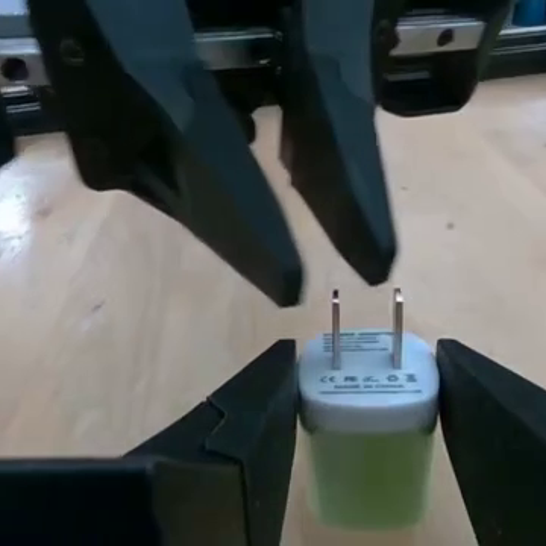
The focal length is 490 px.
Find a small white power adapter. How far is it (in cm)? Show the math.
Position in the image: (367, 369)
Edges: (300, 412), (437, 406)
Span in the image = √((437 − 300)² + (412 − 406)²) = 137 px
Physical span ≈ 2.6 cm
Distance = focal length × physical span ÷ span in the image = 490 × 2.6 ÷ 137 = 9.3 cm
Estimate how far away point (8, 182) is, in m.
0.333
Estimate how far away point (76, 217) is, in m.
0.282
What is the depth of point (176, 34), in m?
0.098
